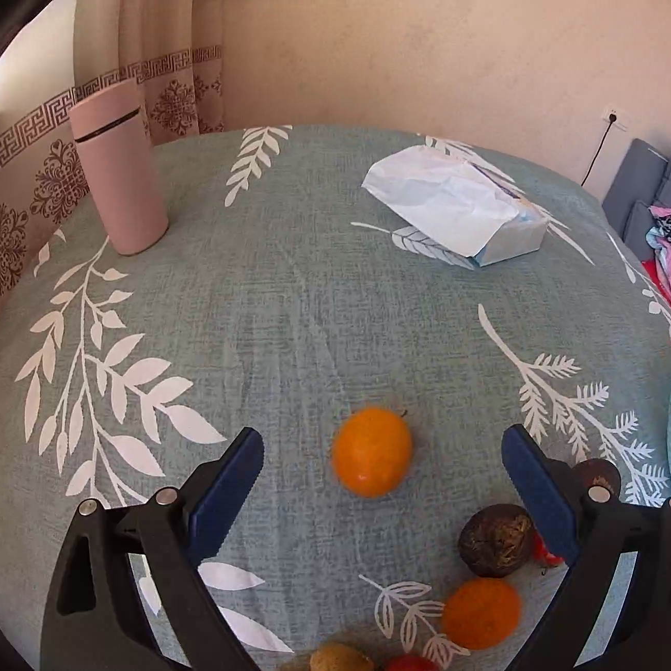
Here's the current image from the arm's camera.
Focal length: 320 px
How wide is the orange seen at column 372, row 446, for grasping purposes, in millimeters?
37 millimeters or so.
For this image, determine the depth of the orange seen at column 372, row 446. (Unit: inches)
Approximately 5.4 inches.
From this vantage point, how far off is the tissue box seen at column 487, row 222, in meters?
Roughly 0.223 meters.
